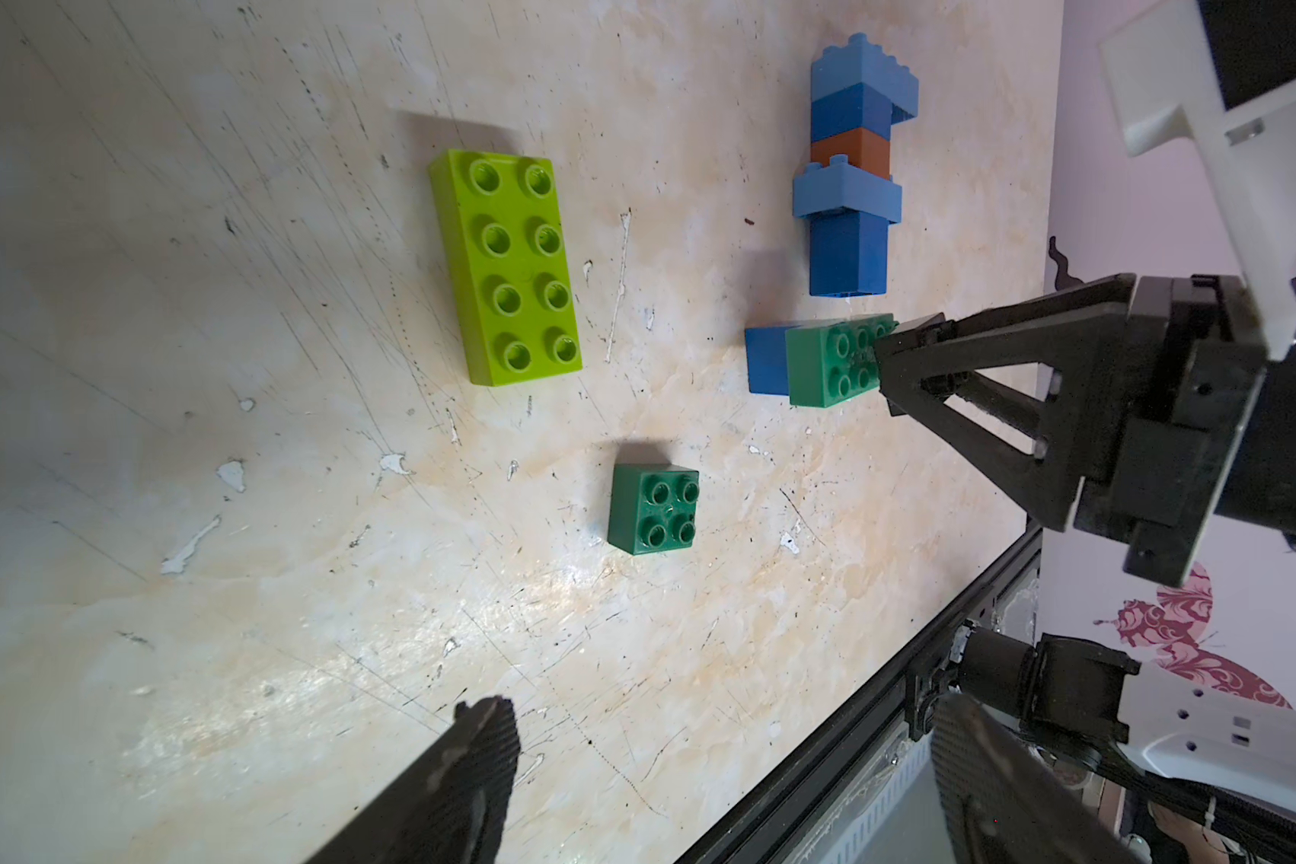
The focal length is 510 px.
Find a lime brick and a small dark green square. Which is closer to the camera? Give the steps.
Lime brick: pixel (496, 201), depth: about 15.1 cm
Small dark green square: pixel (654, 489), depth: about 19.9 cm
Comparison: 15.1 < 19.9
Answer: lime brick
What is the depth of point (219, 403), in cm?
12.7
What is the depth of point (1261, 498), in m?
0.142
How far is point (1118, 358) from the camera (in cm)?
14.3
